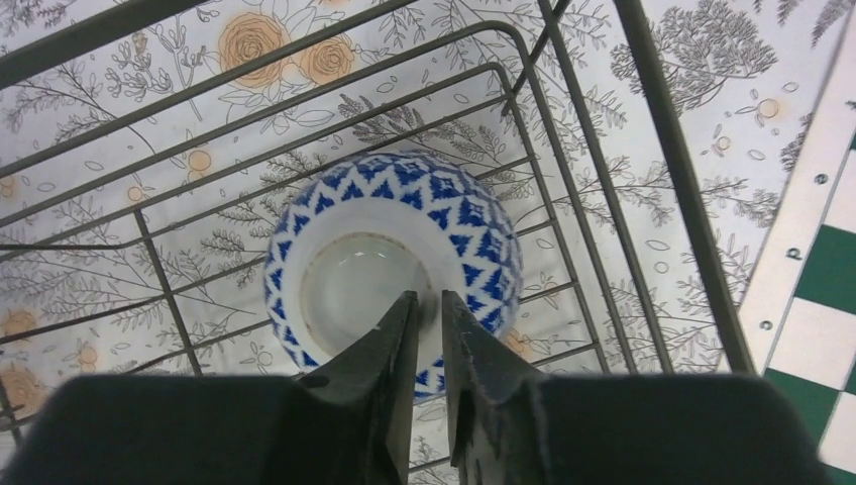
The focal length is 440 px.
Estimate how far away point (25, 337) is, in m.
0.251
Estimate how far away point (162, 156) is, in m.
0.234
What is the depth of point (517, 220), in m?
0.223
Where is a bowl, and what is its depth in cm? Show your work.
Pixel: (394, 226)
Edge pixels: (271, 240), (518, 297)
Size in the image = sqrt((518 - 271)^2 + (297 - 240)^2) = 253 px
Physical size ≈ 9.5 cm
Distance = focal length * physical size / size in the image = 440 * 9.5 / 253 = 16.5 cm
